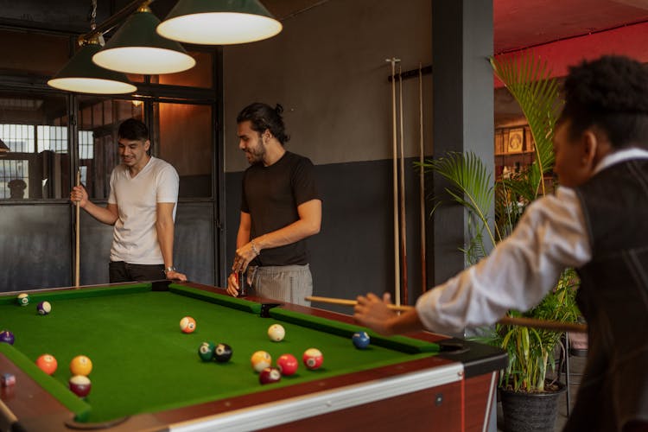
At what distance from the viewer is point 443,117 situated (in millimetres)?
3986

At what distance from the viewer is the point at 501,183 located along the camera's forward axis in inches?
150

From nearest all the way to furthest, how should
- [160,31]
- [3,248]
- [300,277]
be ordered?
[160,31] → [300,277] → [3,248]

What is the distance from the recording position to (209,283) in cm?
667

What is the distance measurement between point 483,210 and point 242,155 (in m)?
3.25

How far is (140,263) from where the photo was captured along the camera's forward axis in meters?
3.86

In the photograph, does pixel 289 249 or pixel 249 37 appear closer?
pixel 249 37

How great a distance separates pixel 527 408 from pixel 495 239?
96cm

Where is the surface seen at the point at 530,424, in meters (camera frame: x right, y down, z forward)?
(1.06, 1.07, 3.42)

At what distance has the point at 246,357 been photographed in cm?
188

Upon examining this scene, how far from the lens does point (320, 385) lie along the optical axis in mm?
1460

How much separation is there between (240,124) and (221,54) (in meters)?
3.85

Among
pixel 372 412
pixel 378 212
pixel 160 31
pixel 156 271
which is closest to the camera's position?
pixel 372 412

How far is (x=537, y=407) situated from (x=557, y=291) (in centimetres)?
60

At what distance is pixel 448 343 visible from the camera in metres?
1.82

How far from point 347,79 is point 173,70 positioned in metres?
2.40

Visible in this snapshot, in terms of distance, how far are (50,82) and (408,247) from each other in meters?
2.46

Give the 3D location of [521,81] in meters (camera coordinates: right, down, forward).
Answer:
(1.02, -0.69, 3.44)

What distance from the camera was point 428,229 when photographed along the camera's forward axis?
4285 mm

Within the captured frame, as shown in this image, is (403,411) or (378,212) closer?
(403,411)

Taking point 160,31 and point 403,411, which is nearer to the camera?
point 403,411

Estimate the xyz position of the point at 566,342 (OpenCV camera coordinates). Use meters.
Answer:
(1.31, 0.68, 3.60)

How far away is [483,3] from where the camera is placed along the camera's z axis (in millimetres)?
3924
